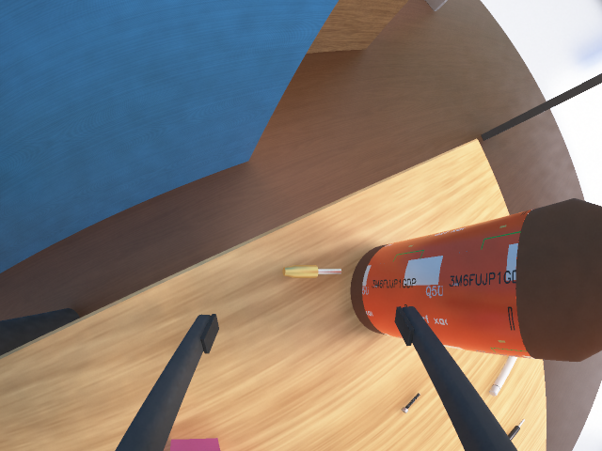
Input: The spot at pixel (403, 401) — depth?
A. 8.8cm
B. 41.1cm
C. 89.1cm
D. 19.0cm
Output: D
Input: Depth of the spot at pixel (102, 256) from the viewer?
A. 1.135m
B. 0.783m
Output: B
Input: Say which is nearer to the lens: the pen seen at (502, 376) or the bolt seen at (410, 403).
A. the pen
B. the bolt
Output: B
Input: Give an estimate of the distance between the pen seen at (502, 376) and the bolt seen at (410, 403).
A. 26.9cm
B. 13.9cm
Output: B
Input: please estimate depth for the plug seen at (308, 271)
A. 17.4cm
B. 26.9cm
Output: A
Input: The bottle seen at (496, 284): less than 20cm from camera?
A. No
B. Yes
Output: B
